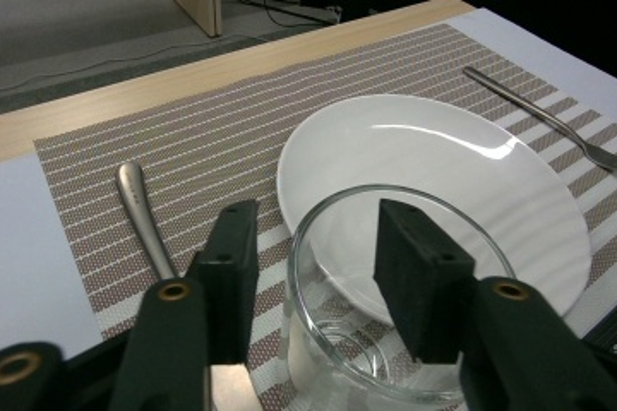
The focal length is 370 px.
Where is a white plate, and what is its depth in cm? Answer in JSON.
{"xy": [401, 141], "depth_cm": 28.9}
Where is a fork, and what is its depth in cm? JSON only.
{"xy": [611, 161], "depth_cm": 29.9}
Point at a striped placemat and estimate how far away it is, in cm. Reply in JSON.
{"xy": [204, 141], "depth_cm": 28.1}
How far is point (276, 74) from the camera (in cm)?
34.3
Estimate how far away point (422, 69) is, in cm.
37.2
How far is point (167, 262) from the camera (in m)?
0.209
